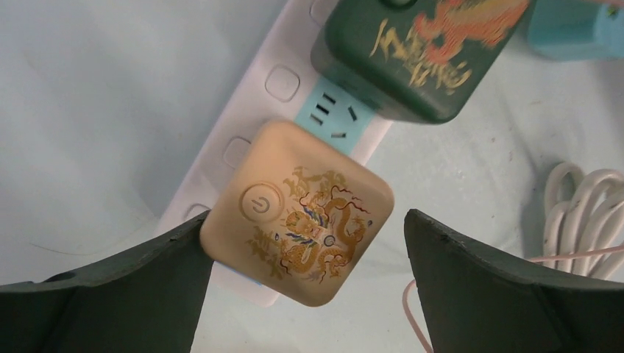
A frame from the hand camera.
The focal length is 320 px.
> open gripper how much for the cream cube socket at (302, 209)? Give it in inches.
2.2
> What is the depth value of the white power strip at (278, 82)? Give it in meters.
0.167
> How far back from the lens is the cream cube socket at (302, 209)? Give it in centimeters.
11.3
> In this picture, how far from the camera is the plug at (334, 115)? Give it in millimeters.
169
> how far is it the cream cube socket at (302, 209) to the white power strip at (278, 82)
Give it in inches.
3.3
